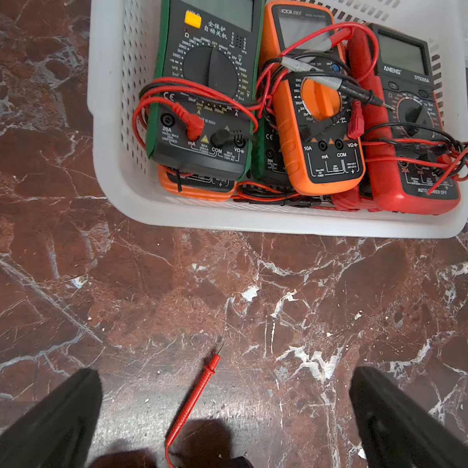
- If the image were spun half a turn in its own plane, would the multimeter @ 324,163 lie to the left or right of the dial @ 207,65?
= left
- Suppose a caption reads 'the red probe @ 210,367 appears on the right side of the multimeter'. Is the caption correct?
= no
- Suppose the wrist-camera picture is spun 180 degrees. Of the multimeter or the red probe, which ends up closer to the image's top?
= the red probe
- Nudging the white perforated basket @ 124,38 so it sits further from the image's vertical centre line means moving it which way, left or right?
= left
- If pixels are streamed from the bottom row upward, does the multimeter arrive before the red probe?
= no
